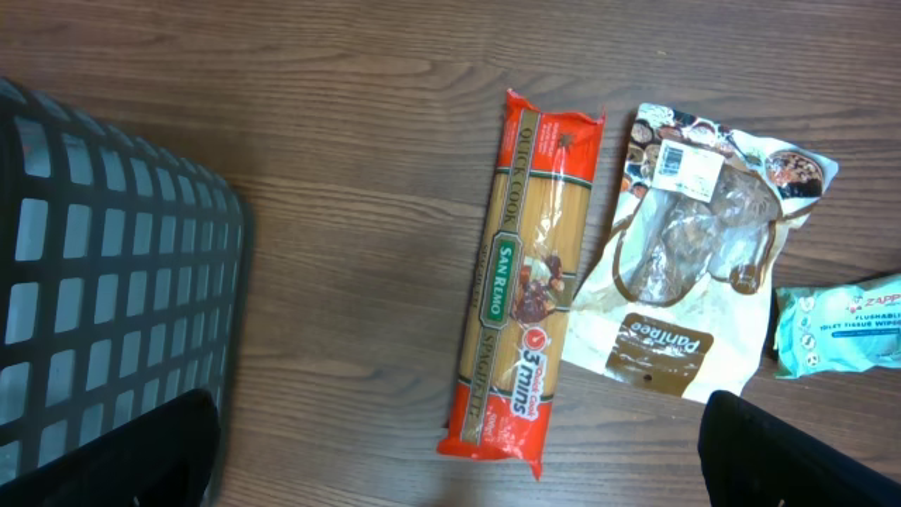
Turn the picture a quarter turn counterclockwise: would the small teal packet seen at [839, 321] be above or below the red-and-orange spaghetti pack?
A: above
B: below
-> A
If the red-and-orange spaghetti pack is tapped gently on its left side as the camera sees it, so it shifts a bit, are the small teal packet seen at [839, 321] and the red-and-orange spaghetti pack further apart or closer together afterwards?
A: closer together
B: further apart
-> A
